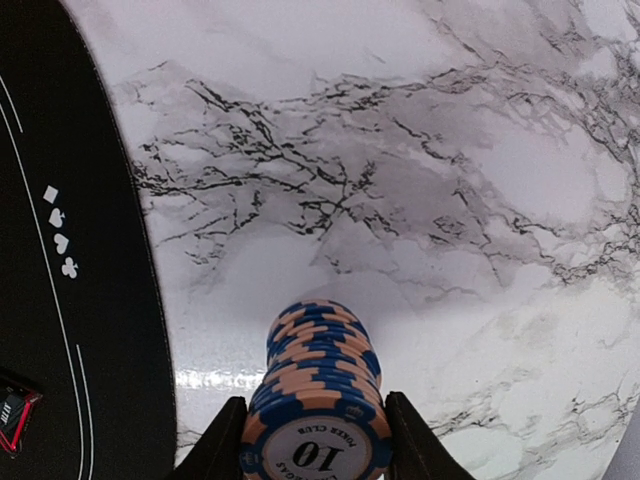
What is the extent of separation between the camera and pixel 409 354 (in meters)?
0.138

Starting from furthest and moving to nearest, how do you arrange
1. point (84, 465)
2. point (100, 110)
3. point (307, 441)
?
point (84, 465)
point (100, 110)
point (307, 441)

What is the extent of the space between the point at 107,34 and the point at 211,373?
152 millimetres

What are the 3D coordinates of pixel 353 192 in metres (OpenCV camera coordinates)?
(0.016, -0.017, 0.127)

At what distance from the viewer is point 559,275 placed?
0.454 ft

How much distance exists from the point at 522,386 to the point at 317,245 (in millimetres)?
133

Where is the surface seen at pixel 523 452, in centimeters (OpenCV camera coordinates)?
(12.9, 13.1, 15.5)

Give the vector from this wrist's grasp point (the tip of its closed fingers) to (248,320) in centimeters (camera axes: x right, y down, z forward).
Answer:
(-2.6, -1.9, 3.8)

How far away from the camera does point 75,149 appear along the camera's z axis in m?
0.115

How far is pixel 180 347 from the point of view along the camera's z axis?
131 millimetres

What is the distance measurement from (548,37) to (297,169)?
5.60 inches

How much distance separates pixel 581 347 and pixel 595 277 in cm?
4.1

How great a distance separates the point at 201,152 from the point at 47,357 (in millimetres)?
124

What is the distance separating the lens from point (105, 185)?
11.8 cm

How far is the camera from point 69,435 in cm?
13.2

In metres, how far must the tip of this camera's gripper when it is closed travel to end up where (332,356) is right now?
0.018

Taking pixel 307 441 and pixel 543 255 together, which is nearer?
pixel 307 441

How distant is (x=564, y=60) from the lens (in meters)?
0.124

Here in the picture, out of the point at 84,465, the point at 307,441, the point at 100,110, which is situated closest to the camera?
the point at 307,441

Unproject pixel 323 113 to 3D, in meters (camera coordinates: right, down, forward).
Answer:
(0.004, -0.046, 0.122)

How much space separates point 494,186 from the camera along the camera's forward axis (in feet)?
0.428

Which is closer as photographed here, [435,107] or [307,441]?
[307,441]

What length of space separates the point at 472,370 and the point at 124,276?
0.519 feet

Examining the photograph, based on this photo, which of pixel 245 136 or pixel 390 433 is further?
pixel 245 136

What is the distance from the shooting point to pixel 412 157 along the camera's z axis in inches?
4.99

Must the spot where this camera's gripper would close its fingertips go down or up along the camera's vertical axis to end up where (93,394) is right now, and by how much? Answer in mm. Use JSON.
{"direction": "down", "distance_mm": 22}

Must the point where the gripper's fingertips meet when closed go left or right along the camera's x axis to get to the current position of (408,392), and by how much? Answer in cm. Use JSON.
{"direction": "right", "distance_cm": 4.2}
